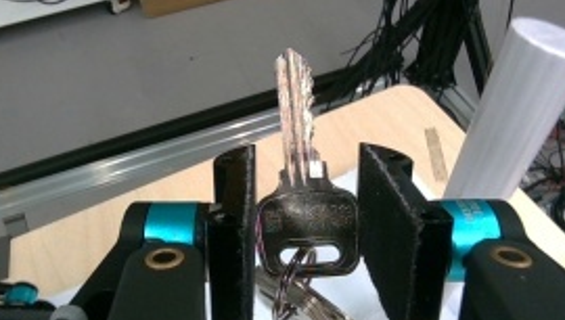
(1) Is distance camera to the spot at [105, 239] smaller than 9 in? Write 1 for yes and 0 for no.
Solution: 0
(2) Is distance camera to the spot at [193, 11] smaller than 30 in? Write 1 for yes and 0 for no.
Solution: 0
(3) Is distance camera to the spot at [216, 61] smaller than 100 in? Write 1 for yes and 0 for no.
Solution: 1
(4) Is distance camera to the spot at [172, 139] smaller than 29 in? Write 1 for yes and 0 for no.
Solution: 0
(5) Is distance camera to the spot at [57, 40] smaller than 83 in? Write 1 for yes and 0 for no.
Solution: 1
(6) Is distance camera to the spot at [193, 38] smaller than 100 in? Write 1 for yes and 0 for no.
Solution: 1
